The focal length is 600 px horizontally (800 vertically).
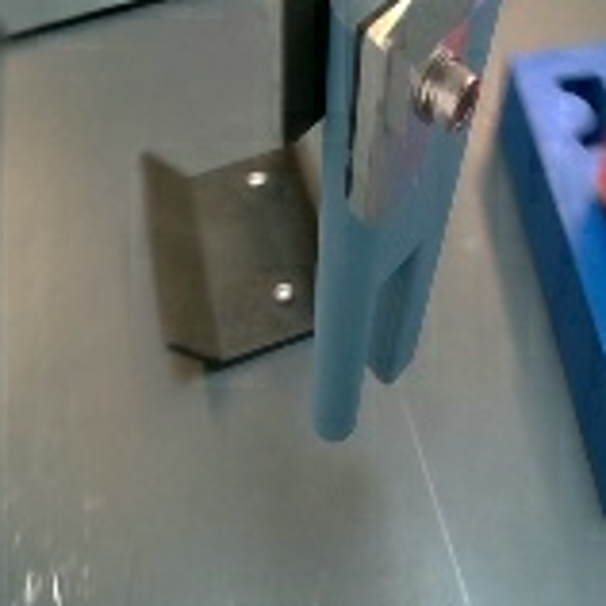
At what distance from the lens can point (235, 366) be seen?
1.240 feet

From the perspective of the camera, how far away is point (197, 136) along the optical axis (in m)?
0.462

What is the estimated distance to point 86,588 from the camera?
12.86 inches

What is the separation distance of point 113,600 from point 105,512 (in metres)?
0.037

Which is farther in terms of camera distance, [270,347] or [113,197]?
[113,197]

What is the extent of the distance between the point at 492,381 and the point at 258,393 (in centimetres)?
14.2

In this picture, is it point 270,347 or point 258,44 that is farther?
point 258,44

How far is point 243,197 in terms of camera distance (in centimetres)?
42.4

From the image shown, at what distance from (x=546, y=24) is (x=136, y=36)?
13.81 inches

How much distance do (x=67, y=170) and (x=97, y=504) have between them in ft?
0.667

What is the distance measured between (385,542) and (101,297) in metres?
0.219

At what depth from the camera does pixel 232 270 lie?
0.399m

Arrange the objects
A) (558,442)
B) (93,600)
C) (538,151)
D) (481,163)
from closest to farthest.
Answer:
1. (93,600)
2. (558,442)
3. (538,151)
4. (481,163)

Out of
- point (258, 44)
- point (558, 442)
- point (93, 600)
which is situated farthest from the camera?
point (258, 44)

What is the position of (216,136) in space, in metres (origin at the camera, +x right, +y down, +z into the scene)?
(-0.066, -0.097, 0.460)

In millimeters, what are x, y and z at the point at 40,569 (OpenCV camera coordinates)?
(-144, 109, 331)

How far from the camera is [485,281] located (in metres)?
0.395

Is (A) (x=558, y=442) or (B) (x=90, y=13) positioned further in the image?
(B) (x=90, y=13)

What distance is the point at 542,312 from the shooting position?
1.259 feet

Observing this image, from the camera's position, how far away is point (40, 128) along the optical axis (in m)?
0.472

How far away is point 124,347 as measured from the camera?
0.387 meters

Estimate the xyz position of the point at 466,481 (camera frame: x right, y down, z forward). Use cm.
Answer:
(9.2, 7.5, 34.2)

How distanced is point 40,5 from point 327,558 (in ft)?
1.409
